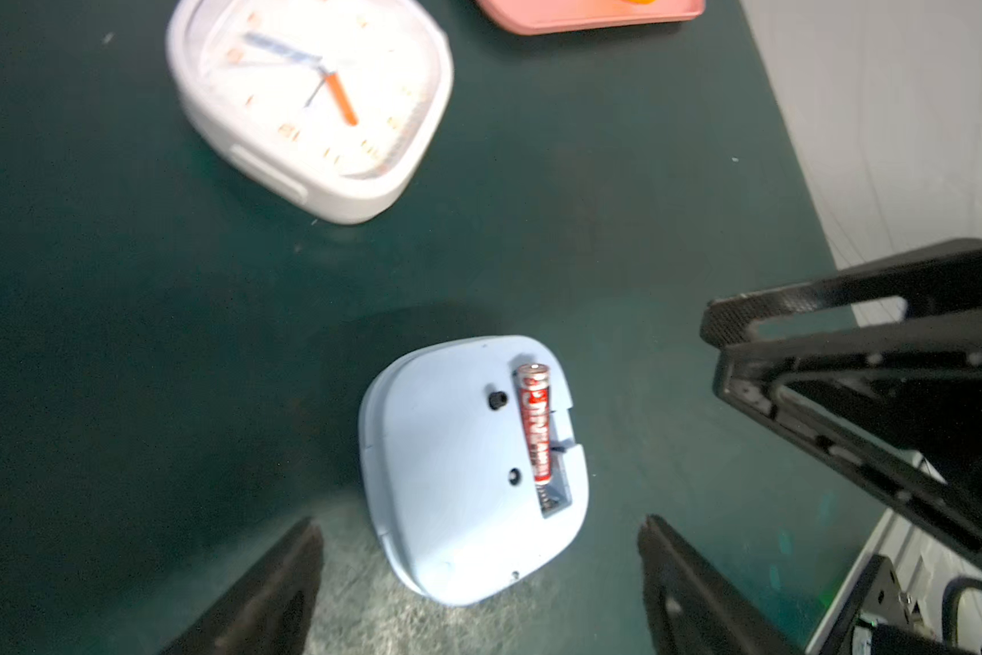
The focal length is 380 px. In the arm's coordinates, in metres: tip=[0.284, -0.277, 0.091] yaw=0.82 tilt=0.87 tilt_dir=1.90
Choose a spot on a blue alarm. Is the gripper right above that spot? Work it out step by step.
Blue alarm: pixel (452, 470)
Spot straight below the gripper: (422, 518)
Gap right in the image ≈ 0.010 m
Gap up in the image ≈ 0.014 m
Image right, in the arm's axes = (cos(yaw), sin(yaw)) = (cos(0.82), sin(0.82)) = (0.682, 0.731)
Image up, in the arm's axes = (-sin(yaw), cos(yaw)) = (-0.731, 0.682)
Move = gap right · image right + gap up · image up = 0.010 · (0.682, 0.731) + 0.014 · (-0.731, 0.682) = (-0.003, 0.017) m
Target = tip + move = (0.284, -0.277) + (-0.003, 0.017) = (0.281, -0.260) m
Length of the move = √((-0.003)² + 0.017²) = 0.017 m
Lined up (within 0.02 m)? 0.017 < 0.02, so yes
